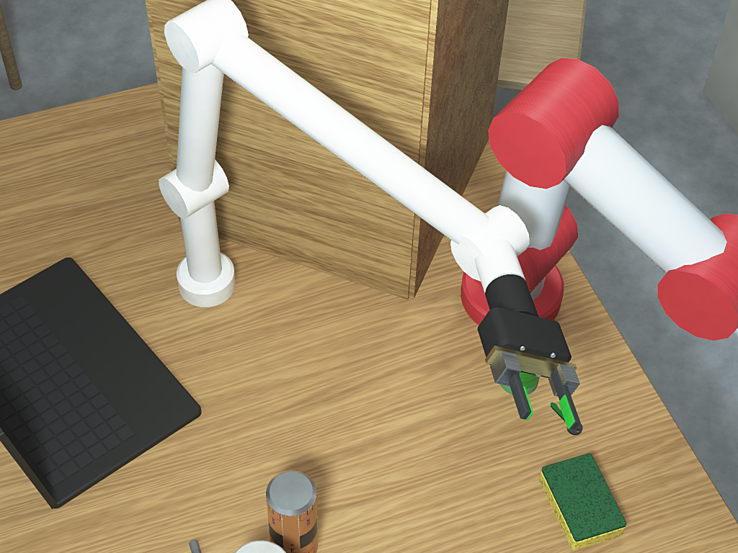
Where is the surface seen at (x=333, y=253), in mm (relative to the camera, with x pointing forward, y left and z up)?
(1623, 46, 29)

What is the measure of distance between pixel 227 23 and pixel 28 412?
22.21 inches

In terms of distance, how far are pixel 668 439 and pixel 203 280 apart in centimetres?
60.8

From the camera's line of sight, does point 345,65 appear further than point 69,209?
No

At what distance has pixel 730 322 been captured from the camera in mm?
1389

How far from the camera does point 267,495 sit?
1312 mm

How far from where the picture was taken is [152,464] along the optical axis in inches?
58.27

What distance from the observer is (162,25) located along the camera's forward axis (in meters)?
1.420

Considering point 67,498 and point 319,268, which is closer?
point 67,498

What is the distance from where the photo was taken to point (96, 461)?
4.816 feet

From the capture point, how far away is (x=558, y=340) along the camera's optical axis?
1207 mm

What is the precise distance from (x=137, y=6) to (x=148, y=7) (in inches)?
71.11

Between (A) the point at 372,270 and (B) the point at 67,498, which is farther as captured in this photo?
(A) the point at 372,270

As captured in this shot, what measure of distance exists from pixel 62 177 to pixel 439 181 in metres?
0.681

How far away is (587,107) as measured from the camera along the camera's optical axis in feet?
4.393

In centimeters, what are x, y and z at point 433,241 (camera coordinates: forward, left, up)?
(164.4, -8.4, 4.6)

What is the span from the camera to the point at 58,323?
158.7 centimetres

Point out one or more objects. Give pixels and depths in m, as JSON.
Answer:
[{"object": "can", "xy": [292, 512], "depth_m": 1.300}]
